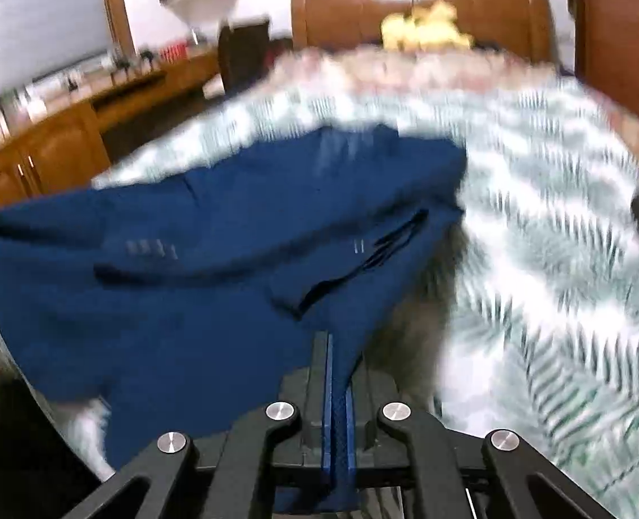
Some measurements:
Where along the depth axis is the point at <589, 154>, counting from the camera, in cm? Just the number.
40.4

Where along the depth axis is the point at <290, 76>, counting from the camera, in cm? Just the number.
134.1

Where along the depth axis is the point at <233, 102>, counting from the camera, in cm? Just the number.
106.2

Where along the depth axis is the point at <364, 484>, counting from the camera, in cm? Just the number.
6.5

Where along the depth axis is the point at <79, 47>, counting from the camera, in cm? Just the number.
122.5

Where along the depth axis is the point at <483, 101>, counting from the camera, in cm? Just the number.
72.2

